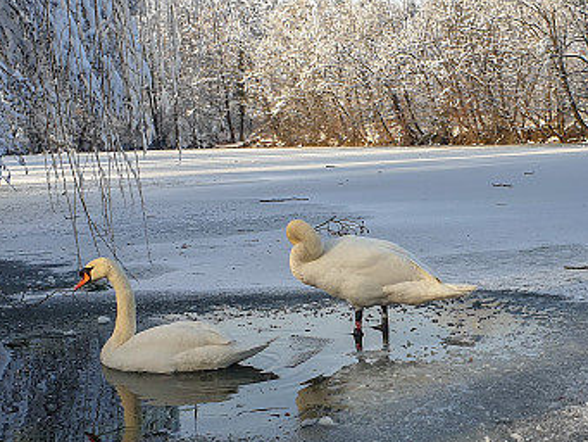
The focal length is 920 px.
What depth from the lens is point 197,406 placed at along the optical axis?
14.7 ft

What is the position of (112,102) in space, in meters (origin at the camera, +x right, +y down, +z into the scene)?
(-0.98, -0.64, 5.22)

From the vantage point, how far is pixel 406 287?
544cm

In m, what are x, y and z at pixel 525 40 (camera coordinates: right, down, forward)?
(9.82, -7.68, 38.46)

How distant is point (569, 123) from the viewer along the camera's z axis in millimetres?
37748

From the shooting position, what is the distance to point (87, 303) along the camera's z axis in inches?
285

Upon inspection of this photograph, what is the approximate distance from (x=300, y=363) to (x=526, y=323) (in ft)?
5.16

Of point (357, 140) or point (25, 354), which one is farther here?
point (357, 140)

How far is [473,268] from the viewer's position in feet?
25.8

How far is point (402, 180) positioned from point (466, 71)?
80.2 ft

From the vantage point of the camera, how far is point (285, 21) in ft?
192

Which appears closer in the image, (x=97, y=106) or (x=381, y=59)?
(x=97, y=106)

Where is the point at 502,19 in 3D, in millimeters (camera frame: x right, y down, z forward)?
(9160, -8829, 39849)

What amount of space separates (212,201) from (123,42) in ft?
37.2

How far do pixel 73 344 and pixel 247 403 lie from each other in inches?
72.6

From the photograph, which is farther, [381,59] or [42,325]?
[381,59]

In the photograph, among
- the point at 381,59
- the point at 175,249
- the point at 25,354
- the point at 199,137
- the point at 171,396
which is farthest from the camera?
the point at 199,137

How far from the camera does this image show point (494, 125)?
133ft

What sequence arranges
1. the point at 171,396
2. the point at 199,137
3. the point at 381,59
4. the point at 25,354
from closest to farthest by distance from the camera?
the point at 171,396 < the point at 25,354 < the point at 381,59 < the point at 199,137

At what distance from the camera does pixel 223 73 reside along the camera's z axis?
64.0 metres

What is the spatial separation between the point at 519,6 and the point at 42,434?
36.5 metres

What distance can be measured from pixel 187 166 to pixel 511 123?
54.7 feet

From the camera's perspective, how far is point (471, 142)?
41700 mm
